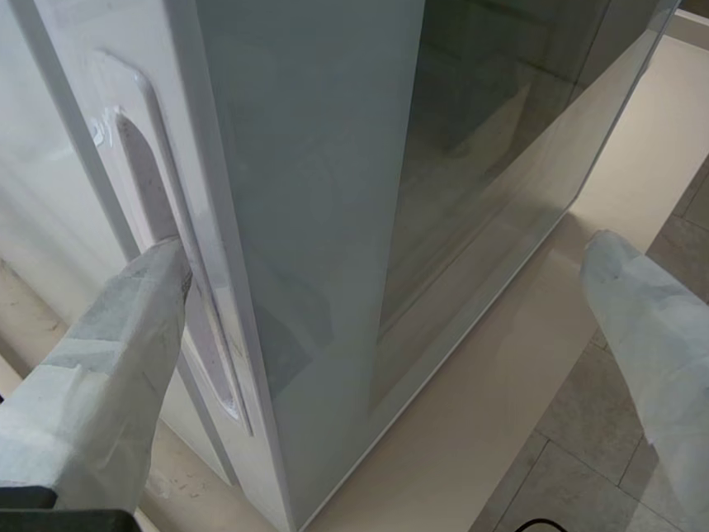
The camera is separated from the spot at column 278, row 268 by 5.2in.
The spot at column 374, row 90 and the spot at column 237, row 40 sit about 1.9in from each other.
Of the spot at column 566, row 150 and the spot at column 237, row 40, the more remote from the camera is the spot at column 566, row 150.
